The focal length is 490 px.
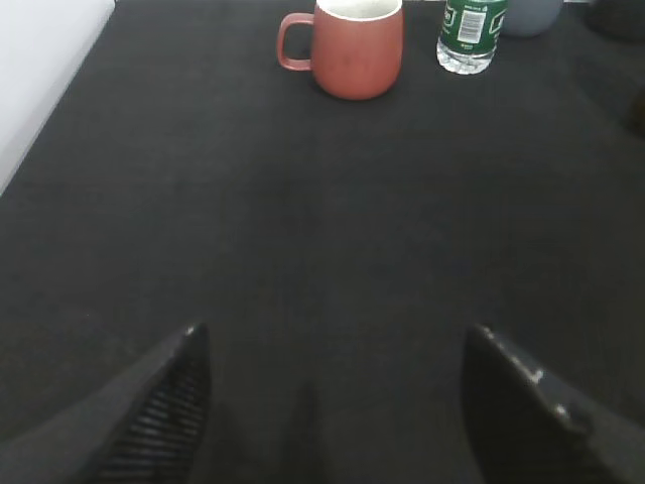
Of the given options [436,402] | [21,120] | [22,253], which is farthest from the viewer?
[21,120]

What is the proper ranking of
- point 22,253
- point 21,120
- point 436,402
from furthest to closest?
point 21,120, point 22,253, point 436,402

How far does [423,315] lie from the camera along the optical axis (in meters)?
0.32

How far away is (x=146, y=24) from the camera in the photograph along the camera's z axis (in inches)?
22.63

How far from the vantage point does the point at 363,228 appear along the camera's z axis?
372 millimetres

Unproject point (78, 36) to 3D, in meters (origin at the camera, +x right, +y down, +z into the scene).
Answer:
(-0.269, -0.207, 0.549)

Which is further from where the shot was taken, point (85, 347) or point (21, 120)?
point (21, 120)

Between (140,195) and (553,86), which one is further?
(553,86)

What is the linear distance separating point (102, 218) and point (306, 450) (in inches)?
9.04

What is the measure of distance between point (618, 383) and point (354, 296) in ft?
0.54

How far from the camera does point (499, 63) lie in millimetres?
523

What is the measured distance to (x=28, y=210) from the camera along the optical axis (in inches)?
15.04

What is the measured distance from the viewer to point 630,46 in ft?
1.79

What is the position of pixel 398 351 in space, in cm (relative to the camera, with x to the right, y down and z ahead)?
(4.7, 7.8, 30.6)

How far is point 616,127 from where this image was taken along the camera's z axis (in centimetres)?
45.1

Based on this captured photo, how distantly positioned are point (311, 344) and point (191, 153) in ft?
0.68

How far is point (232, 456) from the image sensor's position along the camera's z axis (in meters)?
0.27

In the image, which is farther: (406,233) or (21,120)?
(21,120)

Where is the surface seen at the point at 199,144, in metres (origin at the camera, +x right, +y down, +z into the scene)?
(-0.108, -0.070, 0.434)

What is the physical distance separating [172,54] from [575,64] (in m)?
0.42

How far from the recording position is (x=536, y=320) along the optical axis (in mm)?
321

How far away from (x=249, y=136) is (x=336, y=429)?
26.4cm
